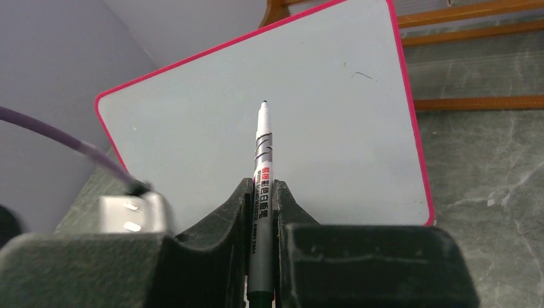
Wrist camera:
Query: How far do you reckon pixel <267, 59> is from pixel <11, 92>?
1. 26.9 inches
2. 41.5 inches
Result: 1
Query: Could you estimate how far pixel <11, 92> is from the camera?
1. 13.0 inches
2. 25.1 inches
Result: 2
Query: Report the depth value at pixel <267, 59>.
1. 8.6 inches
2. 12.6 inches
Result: 2
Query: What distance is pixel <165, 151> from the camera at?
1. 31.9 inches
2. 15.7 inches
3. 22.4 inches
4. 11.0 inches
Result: 2
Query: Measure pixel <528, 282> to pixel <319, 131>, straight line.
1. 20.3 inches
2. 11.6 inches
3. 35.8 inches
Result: 2
